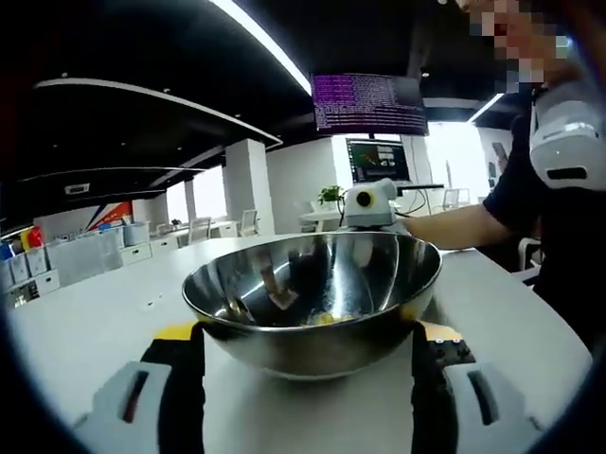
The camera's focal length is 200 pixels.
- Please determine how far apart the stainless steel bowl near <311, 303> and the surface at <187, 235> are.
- 2.53m.
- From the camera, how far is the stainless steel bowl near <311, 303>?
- 0.20m.
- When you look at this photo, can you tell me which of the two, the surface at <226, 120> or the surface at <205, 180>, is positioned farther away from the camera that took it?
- The surface at <205, 180>.
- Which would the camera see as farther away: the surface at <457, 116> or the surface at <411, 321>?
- The surface at <457, 116>.
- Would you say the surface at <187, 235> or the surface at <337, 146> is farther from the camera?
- The surface at <337, 146>.
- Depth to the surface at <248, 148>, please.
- 4.07m.
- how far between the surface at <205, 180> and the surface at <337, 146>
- 3.80m.
